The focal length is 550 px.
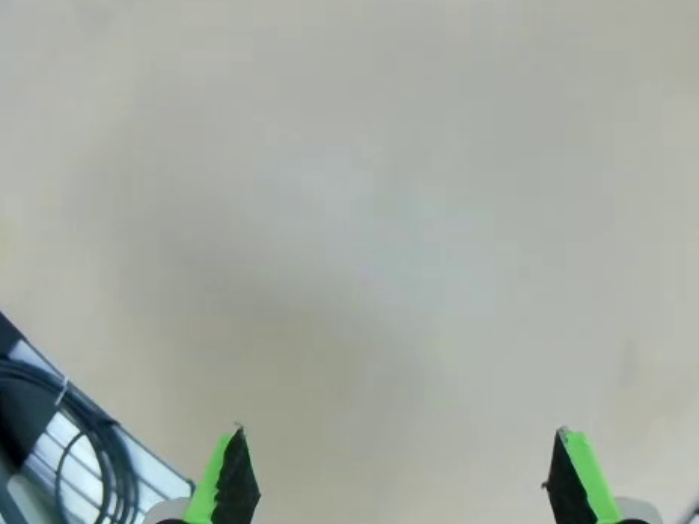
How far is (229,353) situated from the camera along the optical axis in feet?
1.102

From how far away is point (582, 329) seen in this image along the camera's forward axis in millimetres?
374

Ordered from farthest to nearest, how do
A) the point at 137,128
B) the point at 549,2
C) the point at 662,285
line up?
1. the point at 662,285
2. the point at 549,2
3. the point at 137,128

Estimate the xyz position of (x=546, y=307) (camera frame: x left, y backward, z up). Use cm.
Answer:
(-13.8, -36.8, -3.2)

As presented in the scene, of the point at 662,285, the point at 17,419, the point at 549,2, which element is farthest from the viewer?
the point at 17,419

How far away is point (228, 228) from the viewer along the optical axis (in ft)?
1.085

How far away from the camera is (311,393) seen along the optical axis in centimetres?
34.6

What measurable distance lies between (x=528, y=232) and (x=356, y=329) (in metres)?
0.135

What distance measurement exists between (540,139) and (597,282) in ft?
0.374

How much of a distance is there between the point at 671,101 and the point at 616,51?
64 mm

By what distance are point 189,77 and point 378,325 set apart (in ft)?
0.654

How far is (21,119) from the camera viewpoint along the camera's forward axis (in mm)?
303

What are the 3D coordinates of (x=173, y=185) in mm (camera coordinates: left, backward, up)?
(108, -323, 47)

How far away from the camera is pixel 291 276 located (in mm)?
339

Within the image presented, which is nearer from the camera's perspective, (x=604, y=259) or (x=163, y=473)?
(x=604, y=259)

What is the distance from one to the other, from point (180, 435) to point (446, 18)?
1.077 ft

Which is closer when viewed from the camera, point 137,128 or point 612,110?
point 137,128

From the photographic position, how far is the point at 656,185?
37.8 centimetres

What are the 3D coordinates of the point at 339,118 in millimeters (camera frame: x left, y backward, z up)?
(7, -337, 90)

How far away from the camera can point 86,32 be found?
1.004ft

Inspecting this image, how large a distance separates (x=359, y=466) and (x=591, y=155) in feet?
0.905

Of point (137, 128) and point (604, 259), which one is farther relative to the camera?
point (604, 259)

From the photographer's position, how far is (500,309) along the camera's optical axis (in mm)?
363
